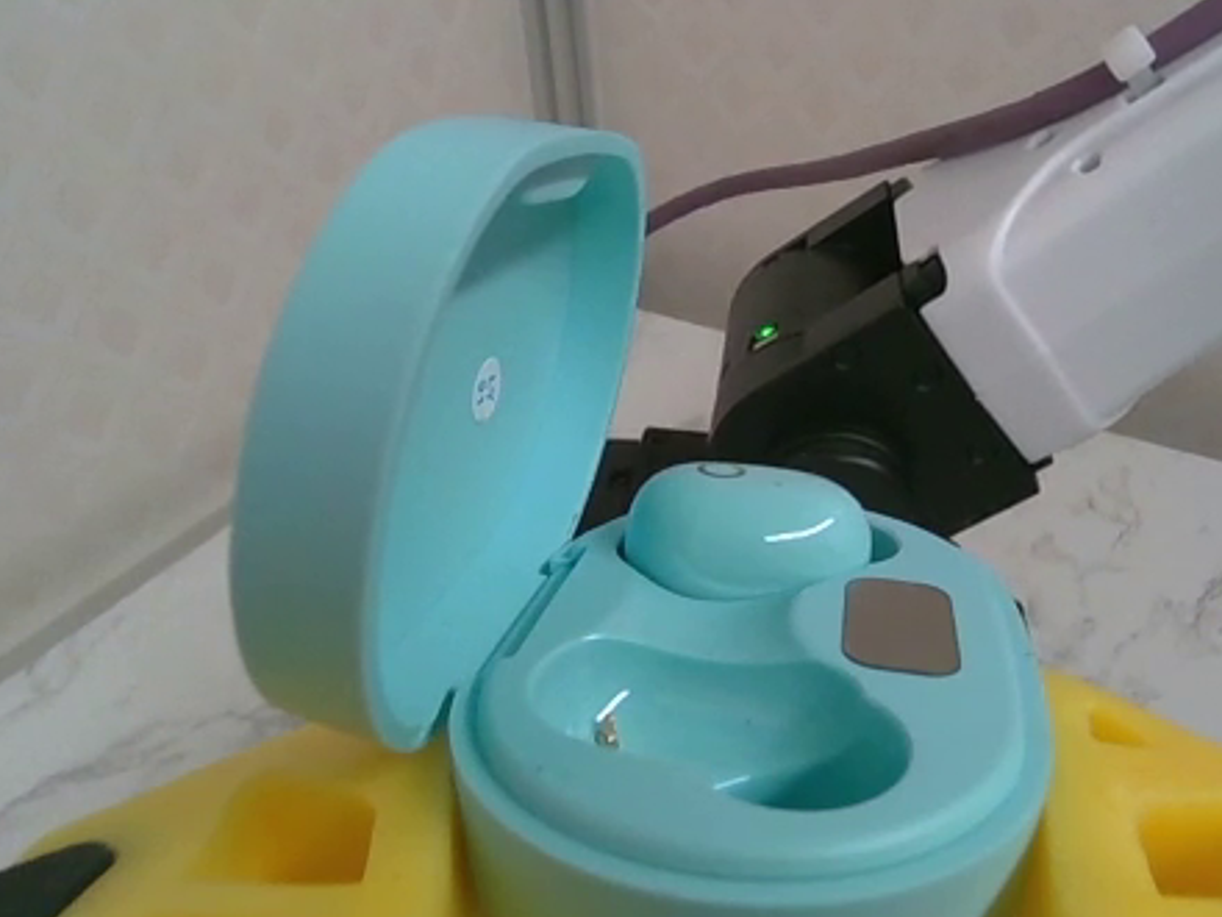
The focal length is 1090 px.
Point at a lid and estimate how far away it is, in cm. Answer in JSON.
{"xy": [431, 465], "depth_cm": 7.7}
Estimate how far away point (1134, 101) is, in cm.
21.0
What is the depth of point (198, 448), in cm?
64.3
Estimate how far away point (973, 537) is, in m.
0.61
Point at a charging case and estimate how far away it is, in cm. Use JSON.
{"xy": [740, 715], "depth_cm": 7.4}
